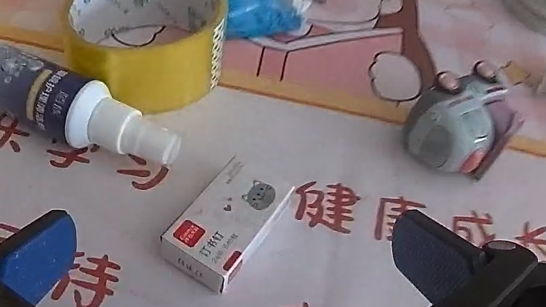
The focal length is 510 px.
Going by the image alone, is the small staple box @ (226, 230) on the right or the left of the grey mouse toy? Left.
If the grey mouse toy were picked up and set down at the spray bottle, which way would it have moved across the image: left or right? Left.
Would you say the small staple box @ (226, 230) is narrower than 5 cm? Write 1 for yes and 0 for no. 1
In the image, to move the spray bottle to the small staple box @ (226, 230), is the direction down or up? Down.
